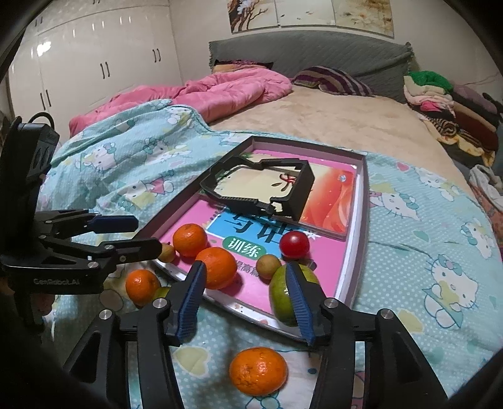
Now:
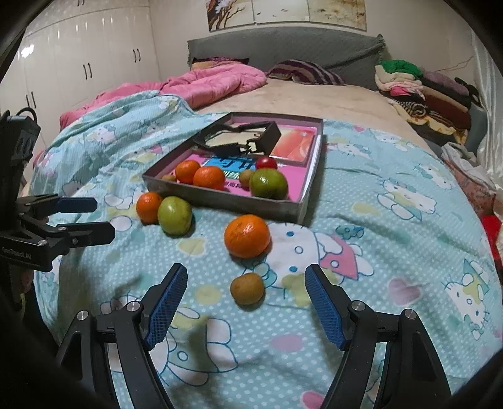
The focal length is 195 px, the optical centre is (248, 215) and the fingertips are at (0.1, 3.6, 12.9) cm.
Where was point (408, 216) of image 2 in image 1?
[450, 323]
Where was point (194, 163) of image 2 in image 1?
[198, 232]
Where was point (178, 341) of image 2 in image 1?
out of view
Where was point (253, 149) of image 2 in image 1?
[278, 210]
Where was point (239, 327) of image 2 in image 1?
out of view
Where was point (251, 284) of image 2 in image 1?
out of view
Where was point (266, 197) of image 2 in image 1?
[290, 322]
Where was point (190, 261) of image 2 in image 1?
[190, 380]
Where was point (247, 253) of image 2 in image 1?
[256, 395]
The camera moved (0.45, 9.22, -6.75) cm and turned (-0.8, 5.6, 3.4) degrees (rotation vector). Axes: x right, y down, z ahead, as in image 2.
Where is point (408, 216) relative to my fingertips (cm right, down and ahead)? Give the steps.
In image 1: (450, 323)
Lens distortion: too large to triangulate
Estimated depth ~ 17.3 cm
Right of the camera ~ 19.1 cm
Down from the camera ~ 0.1 cm
From the fingertips = (right, down, depth) - fingertips = (19.1, 0.1, 17.3) - (0.1, 3.6, 12.9) = (19.0, -3.5, 4.4) cm
Would closing now pinch that exact spot? no
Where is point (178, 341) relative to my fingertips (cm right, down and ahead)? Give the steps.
In image 1: out of view, so can't triangulate
Estimated depth ~ 11.4 cm
Right of the camera ~ -5.1 cm
Down from the camera ~ 9.2 cm
From the fingertips = (right, down, depth) - fingertips = (-5.1, 9.2, 11.4) - (0.1, 3.6, 12.9) = (-5.2, 5.6, -1.5) cm
Would closing now pinch that exact spot? no
